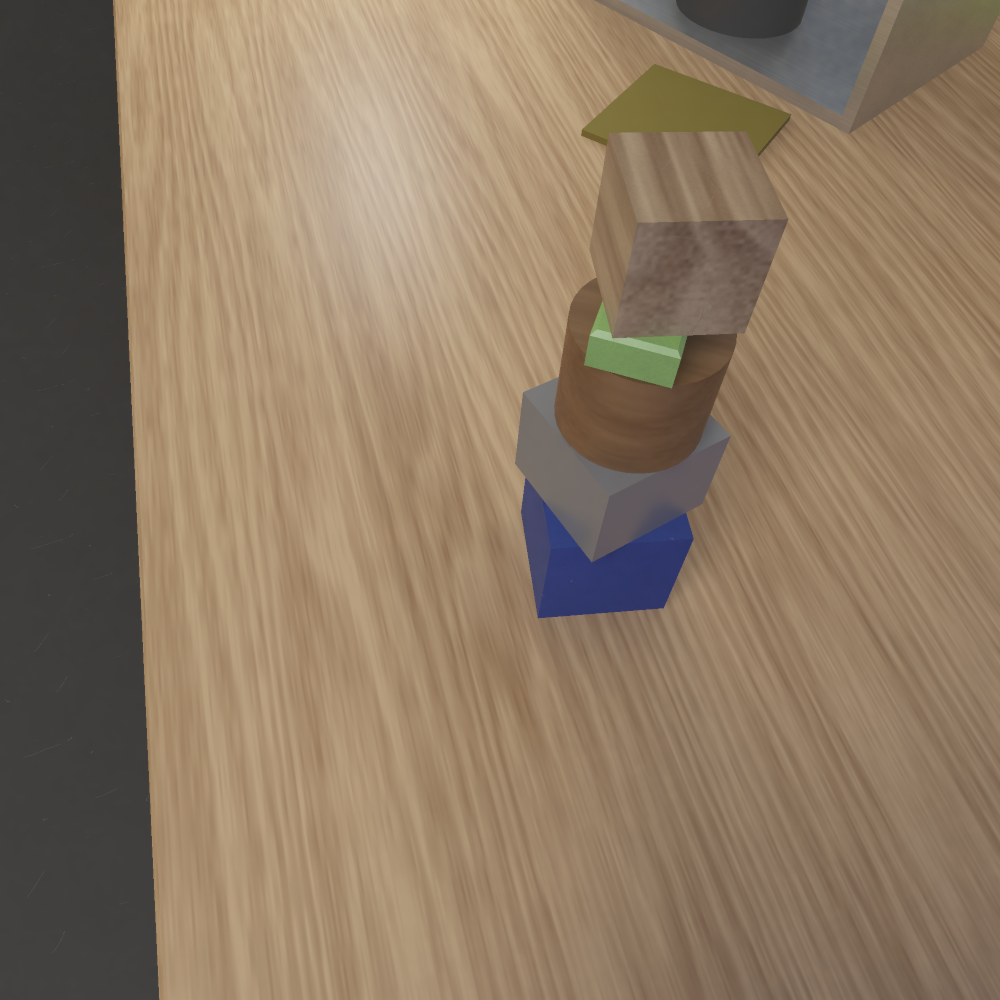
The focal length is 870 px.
closer: point <602, 568> or the cube at pixel <683, 233>: The cube at pixel <683, 233>.
closer: point <728, 128> or point <52, 137>: Point <728, 128>.
closer: point <534, 953> or point <607, 351>: Point <607, 351>.
viewer distance to point <627, 561>: 31.9 cm.
camera depth of point <673, 515>: 31.3 cm.
d(point <534, 953>, the cube at pixel <683, 233>): 22.3 cm.
